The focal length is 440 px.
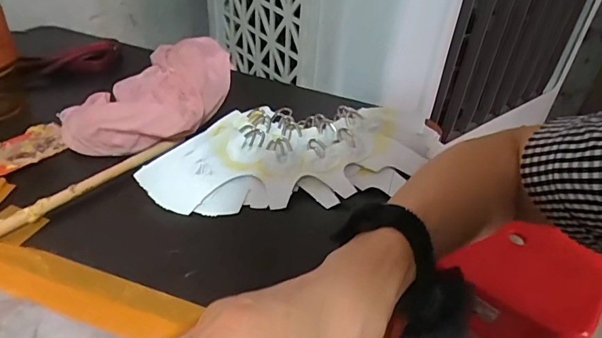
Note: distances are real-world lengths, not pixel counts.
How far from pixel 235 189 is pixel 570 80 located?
42.16 inches

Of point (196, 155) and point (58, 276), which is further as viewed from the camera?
point (196, 155)

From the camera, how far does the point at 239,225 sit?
37.3cm

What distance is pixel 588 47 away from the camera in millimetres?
1074

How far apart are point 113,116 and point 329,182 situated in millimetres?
204

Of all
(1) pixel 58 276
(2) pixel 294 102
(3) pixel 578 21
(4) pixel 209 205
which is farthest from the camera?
(3) pixel 578 21

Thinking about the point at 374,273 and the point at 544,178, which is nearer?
the point at 374,273

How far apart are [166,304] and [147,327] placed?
2.1 centimetres

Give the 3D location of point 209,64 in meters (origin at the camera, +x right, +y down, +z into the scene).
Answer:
(-0.102, -0.116, 0.495)

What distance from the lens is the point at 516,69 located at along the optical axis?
99.9 centimetres

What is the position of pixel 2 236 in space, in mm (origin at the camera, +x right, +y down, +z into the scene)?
(-224, 51, 333)

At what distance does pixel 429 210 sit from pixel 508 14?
631mm

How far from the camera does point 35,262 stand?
324 mm

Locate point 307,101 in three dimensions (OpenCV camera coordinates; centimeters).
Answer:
(0.8, -8.2, 53.9)

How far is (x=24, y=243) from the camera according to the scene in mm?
335

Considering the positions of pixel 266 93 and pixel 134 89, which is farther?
pixel 266 93

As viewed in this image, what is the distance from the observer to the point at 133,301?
1.009 feet

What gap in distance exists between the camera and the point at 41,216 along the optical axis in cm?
35.1

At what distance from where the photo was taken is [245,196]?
38.6 cm

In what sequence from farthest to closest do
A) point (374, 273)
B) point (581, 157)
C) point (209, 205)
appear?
1. point (209, 205)
2. point (581, 157)
3. point (374, 273)

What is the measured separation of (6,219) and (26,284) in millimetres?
59

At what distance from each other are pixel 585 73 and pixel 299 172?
1077 mm

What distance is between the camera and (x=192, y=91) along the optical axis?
0.445 meters
